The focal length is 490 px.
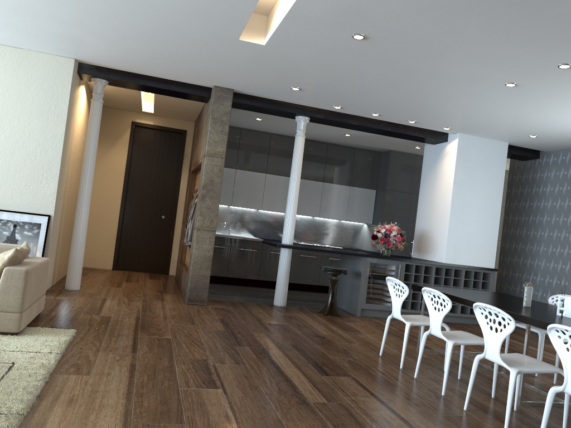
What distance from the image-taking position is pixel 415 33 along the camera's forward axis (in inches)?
168

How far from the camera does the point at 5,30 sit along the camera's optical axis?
218 inches

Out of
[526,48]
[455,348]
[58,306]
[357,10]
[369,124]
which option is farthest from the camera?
[369,124]

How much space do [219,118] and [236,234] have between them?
360cm

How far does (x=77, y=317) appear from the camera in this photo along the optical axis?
5.13 meters

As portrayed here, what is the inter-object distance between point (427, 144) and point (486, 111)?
7.32 feet

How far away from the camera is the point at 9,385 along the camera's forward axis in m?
3.06

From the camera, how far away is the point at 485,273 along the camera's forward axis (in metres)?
8.14

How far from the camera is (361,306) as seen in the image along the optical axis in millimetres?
7414

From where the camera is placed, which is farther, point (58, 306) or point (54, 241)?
point (54, 241)

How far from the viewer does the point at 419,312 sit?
7674mm

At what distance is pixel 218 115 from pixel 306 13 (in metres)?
2.87

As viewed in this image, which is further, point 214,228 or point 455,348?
point 214,228

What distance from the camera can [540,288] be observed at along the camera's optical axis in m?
8.15

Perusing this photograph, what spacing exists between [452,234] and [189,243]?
4.08 metres

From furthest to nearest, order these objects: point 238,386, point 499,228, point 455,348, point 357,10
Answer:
point 499,228 > point 455,348 > point 357,10 > point 238,386

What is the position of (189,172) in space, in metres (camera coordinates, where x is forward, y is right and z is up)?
(9.39, -1.83, 0.79)

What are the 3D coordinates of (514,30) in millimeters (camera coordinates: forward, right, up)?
(3987, 1850, 1477)

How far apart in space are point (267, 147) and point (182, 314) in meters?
4.61

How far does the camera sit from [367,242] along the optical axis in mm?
10482

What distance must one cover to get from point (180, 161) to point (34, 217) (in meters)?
3.68

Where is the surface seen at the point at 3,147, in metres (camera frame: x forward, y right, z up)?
(6.08, -3.47, 0.81)
